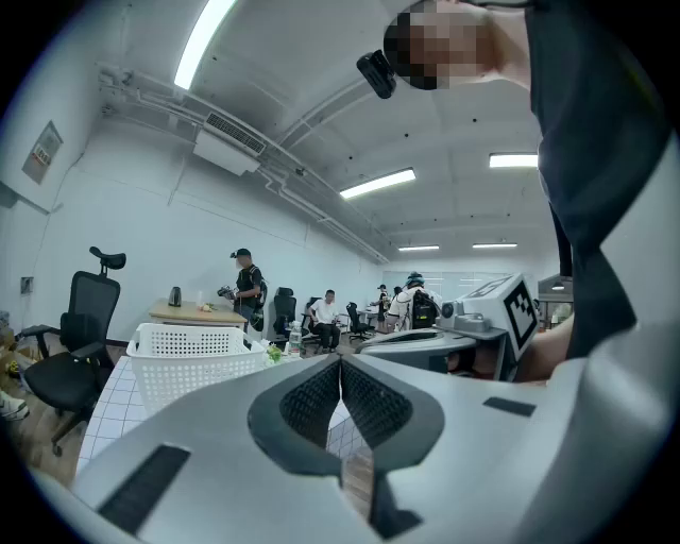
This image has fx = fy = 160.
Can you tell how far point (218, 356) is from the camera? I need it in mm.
That's 314 mm.
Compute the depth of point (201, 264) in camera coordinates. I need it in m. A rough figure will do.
I'd estimate 2.01 m.
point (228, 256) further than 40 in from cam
yes
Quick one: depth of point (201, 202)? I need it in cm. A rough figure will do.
About 192 cm from the camera.
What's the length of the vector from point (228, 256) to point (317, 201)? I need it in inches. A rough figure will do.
Roughly 87 in in a straight line.
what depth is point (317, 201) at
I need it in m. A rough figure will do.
Approximately 3.47 m.
